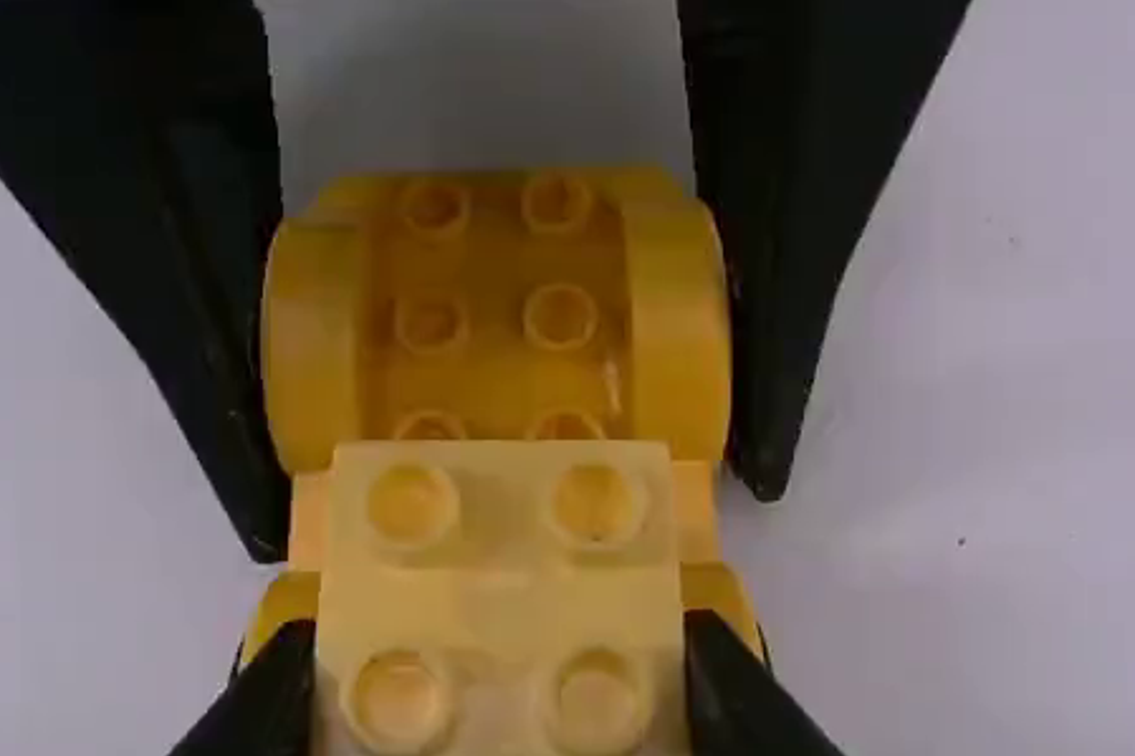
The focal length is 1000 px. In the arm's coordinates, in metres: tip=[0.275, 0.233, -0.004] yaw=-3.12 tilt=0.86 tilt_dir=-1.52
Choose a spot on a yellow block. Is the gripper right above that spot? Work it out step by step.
Yellow block: at (496, 754)
Spot straight below the gripper: (510, 673)
Offset right in the picture ≈ -0.001 m
Offset up in the picture ≈ -0.007 m
Picture right, in the arm's axes = (cos(yaw), sin(yaw)) = (cos(-3.12), sin(-3.12)) = (-1.000, -0.022)
Picture up, in the arm's axes = (-sin(yaw), cos(yaw)) = (0.022, -1.000)
Move = offset right × picture right + offset up × picture up = -0.001 × (-1.000, -0.022) + (-0.007) × (0.022, -1.000) = (0.001, 0.007) m
Goal = tip + move = (0.275, 0.233) + (0.001, 0.007) = (0.276, 0.240) m
Distance to move = √(0.001² + 0.007²) = 0.007 m
Lined up (within 0.02 m)? 0.007 < 0.02, so yes
